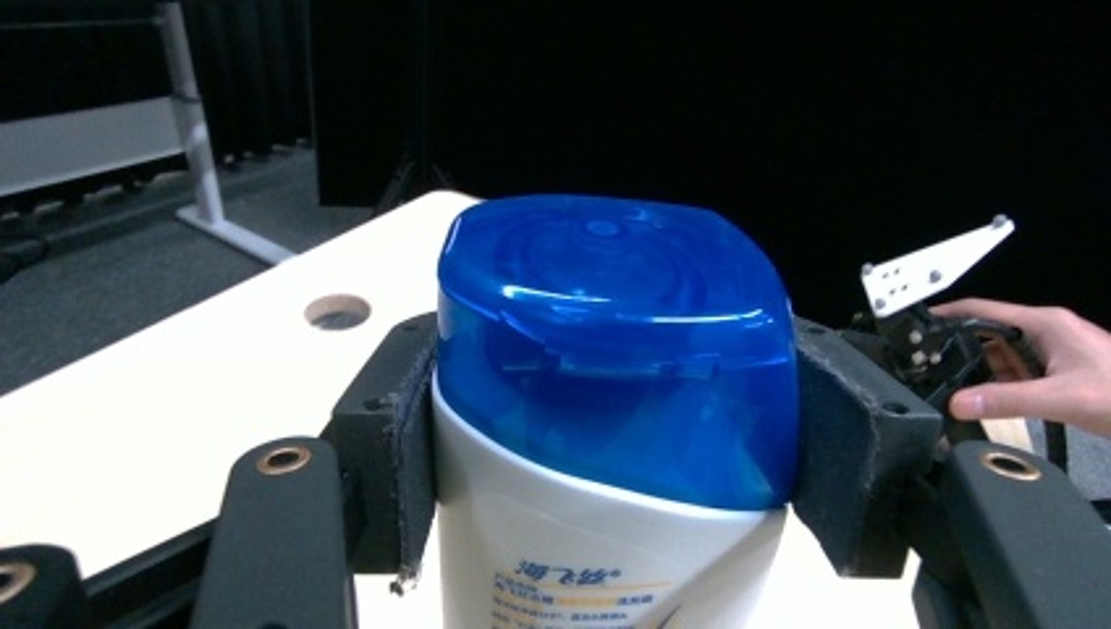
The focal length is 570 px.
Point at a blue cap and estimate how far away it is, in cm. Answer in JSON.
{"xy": [614, 368], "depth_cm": 6.8}
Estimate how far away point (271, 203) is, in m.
1.87
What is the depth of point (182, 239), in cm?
163.8
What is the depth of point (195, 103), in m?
1.49
